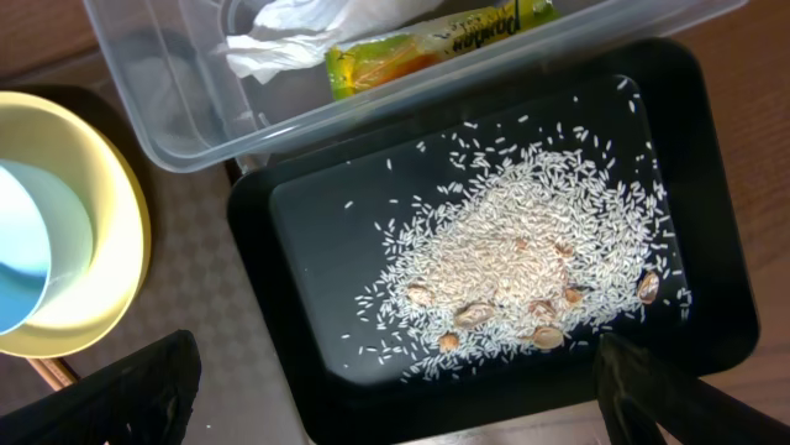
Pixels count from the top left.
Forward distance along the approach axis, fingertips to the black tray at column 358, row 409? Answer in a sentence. I'd say 0.132 meters.
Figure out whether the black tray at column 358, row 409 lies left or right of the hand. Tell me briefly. My answer: left.
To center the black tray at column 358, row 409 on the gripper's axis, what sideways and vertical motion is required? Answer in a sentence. Move 0.024 meters to the left and 0.171 meters down.
